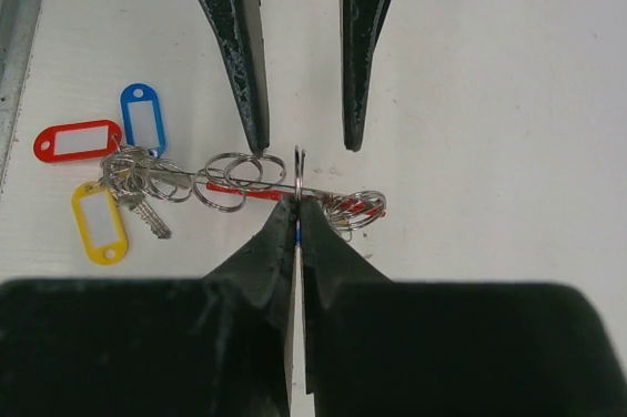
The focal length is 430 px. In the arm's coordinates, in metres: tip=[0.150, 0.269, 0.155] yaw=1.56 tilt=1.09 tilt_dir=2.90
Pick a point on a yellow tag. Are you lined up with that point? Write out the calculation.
Yellow tag: at (103, 234)
Spot straight below the gripper: (210, 213)
Error right in the picture ≈ -0.062 m
Error up in the picture ≈ -0.014 m
Picture right, in the arm's axes = (cos(yaw), sin(yaw)) = (cos(1.56), sin(1.56)) = (0.011, 1.000)
Picture up, in the arm's axes = (-sin(yaw), cos(yaw)) = (-1.000, 0.011)
Move = error right · picture right + error up · picture up = -0.062 · (0.011, 1.000) + (-0.014) · (-1.000, 0.011) = (0.013, -0.062) m
Goal = tip + move = (0.150, 0.269) + (0.013, -0.062) = (0.163, 0.207) m
Length of the move = √(0.013² + (-0.062)²) = 0.063 m
Lined up (within 0.02 m)? 0.063 ≥ 0.02, so no
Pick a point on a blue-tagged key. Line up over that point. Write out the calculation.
Blue-tagged key: at (142, 118)
Spot straight below the gripper: (210, 213)
Error right in the picture ≈ -0.045 m
Error up in the picture ≈ 0.058 m
Picture right, in the arm's axes = (cos(yaw), sin(yaw)) = (cos(1.56), sin(1.56)) = (0.011, 1.000)
Picture up, in the arm's axes = (-sin(yaw), cos(yaw)) = (-1.000, 0.011)
Move = error right · picture right + error up · picture up = -0.045 · (0.011, 1.000) + 0.058 · (-1.000, 0.011) = (-0.058, -0.044) m
Goal = tip + move = (0.150, 0.269) + (-0.058, -0.044) = (0.092, 0.225) m
Length of the move = √((-0.058)² + (-0.044)²) = 0.073 m
Lined up to begin with (within 0.02 m)? 0.073 ≥ 0.02, so no
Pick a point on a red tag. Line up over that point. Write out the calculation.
Red tag: at (83, 140)
Spot straight below the gripper: (210, 213)
Error right in the picture ≈ -0.076 m
Error up in the picture ≈ 0.040 m
Picture right, in the arm's axes = (cos(yaw), sin(yaw)) = (cos(1.56), sin(1.56)) = (0.011, 1.000)
Picture up, in the arm's axes = (-sin(yaw), cos(yaw)) = (-1.000, 0.011)
Move = error right · picture right + error up · picture up = -0.076 · (0.011, 1.000) + 0.040 · (-1.000, 0.011) = (-0.041, -0.076) m
Goal = tip + move = (0.150, 0.269) + (-0.041, -0.076) = (0.109, 0.193) m
Length of the move = √((-0.041)² + (-0.076)²) = 0.086 m
Lined up to begin with (within 0.02 m)? 0.086 ≥ 0.02, so no
